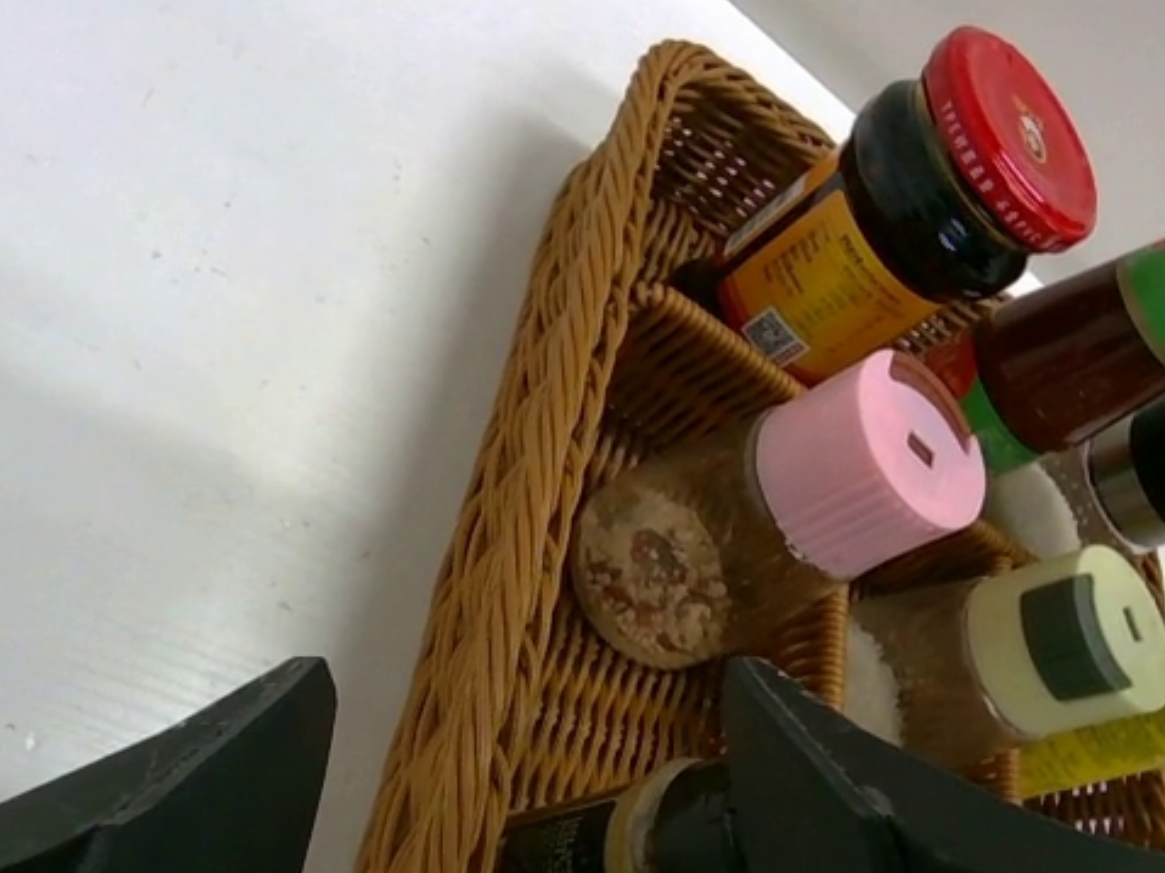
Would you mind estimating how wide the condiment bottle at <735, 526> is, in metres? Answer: 0.049m.
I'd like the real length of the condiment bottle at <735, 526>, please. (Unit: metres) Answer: 0.114m.
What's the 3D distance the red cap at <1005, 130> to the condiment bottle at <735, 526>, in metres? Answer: 0.123m.
